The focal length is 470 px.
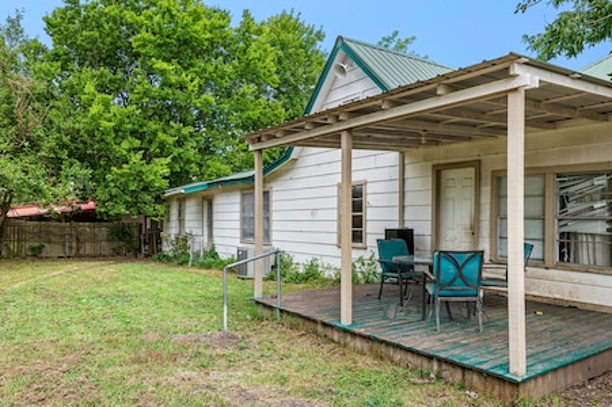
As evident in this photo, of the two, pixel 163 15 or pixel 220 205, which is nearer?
pixel 220 205

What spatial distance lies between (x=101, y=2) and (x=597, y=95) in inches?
714

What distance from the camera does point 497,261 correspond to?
273 inches

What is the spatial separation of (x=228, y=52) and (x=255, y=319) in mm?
15238

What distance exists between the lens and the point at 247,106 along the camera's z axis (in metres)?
18.7

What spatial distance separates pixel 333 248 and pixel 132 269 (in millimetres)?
6605

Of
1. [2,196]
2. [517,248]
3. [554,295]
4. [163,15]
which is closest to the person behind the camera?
[517,248]

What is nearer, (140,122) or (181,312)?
(181,312)

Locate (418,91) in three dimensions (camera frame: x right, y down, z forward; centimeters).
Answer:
(104, -103, 435)

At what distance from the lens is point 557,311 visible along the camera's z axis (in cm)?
583

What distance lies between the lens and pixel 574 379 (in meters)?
4.01

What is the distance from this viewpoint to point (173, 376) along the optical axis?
439 cm

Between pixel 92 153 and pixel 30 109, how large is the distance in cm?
226

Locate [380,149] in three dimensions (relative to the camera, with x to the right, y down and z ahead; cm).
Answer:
(131, -93, 825)

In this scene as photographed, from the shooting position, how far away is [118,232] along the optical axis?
17.9m

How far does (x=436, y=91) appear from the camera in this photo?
429 cm

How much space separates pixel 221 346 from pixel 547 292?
440cm

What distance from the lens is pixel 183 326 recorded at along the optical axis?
636 centimetres

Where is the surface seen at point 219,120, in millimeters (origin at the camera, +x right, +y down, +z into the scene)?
(-3416, -3295, 18977)

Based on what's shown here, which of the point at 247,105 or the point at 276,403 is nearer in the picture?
the point at 276,403

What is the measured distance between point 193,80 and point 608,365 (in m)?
15.7

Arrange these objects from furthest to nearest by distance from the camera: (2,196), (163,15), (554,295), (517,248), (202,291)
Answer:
1. (163,15)
2. (2,196)
3. (202,291)
4. (554,295)
5. (517,248)

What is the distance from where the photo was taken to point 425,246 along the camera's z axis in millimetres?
8018
